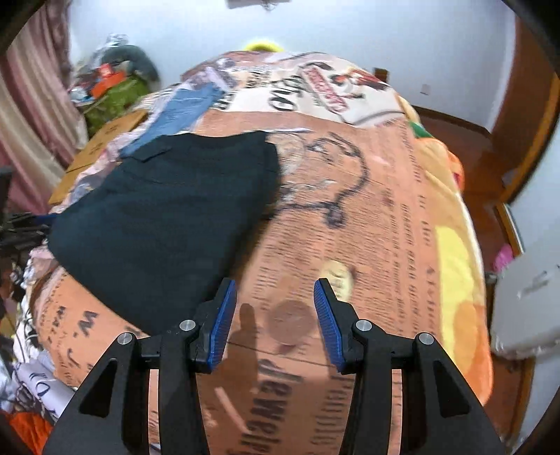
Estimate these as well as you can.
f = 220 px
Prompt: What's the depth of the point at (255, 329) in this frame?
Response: 13.5cm.

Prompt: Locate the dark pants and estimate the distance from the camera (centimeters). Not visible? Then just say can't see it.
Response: (168, 209), 18.3cm

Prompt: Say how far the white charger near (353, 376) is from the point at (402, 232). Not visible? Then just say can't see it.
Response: can't see it

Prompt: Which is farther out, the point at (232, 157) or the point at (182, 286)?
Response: The point at (232, 157).

